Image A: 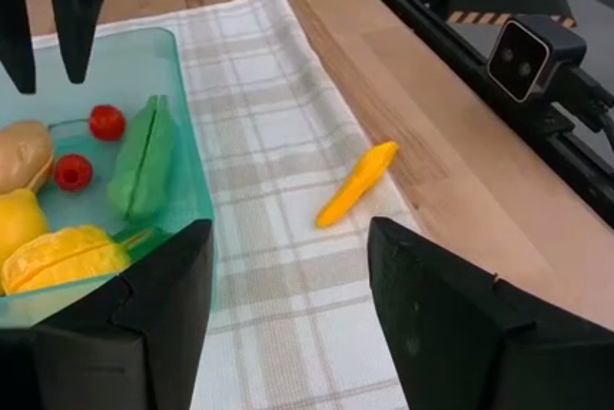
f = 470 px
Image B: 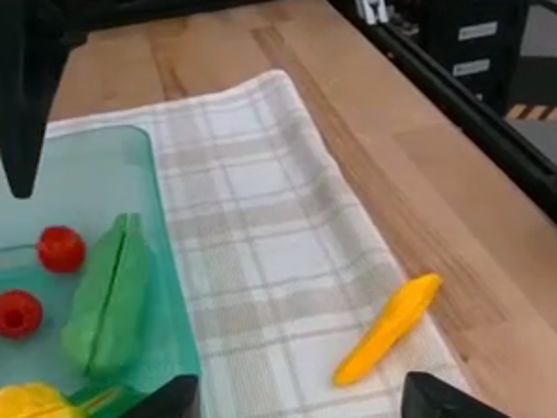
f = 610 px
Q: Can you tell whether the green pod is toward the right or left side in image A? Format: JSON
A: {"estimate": "left"}
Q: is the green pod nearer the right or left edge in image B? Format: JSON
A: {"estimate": "left"}
